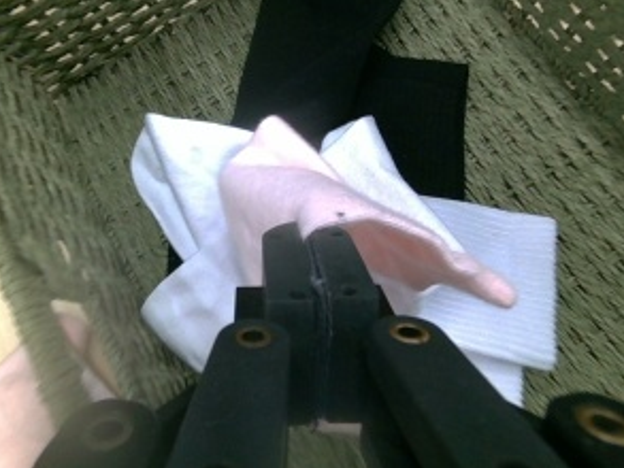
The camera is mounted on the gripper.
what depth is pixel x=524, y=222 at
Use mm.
224 mm.
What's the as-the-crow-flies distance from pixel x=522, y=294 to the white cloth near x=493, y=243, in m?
0.026 m.
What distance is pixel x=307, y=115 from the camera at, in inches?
9.0 in.
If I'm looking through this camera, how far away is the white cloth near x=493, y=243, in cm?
22.2 cm.
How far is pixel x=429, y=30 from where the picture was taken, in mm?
262 mm.
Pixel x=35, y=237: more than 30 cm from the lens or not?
No.
